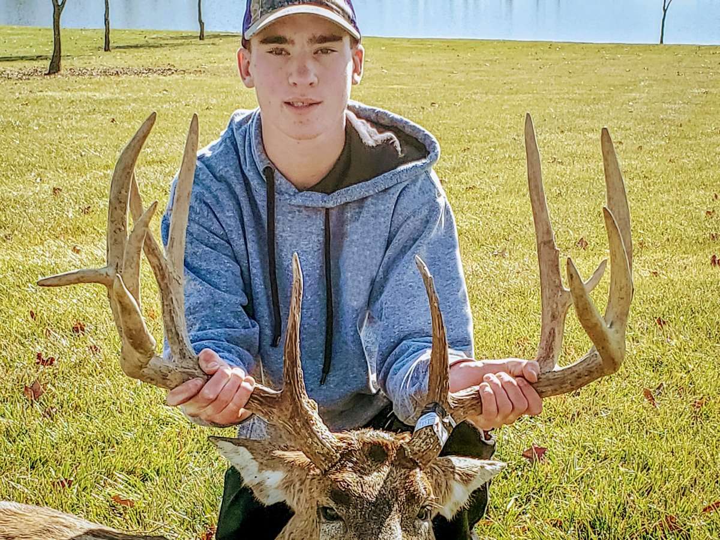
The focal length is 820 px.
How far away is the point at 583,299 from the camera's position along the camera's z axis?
253cm

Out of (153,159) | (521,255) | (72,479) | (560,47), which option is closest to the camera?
(72,479)

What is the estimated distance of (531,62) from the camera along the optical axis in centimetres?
3378

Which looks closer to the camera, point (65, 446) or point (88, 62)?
point (65, 446)

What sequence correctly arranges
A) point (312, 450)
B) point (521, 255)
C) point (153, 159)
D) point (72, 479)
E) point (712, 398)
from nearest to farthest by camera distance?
point (312, 450) < point (72, 479) < point (712, 398) < point (521, 255) < point (153, 159)

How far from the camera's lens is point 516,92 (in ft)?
76.9

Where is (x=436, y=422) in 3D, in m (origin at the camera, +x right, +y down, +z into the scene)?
(0.23, 0.47, 2.53)

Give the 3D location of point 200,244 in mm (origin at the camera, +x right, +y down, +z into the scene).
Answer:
(-648, -103, 3342)

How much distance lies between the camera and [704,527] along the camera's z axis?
3912mm

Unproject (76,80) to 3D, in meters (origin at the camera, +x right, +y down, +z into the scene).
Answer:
(-8.39, -5.62, 24.41)

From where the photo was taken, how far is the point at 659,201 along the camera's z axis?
10180 mm

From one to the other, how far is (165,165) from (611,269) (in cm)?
989

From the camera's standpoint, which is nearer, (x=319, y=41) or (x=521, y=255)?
(x=319, y=41)

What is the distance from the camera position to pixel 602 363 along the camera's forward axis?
9.03 feet

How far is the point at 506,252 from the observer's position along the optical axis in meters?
8.07

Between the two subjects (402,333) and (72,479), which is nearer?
(402,333)

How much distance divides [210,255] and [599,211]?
710 centimetres

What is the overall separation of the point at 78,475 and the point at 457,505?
230 cm

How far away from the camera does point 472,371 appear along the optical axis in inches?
114

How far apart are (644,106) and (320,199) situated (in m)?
18.5

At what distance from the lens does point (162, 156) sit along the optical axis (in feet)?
40.7

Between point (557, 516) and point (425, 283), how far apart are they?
6.57 ft

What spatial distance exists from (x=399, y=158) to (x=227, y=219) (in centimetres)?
76
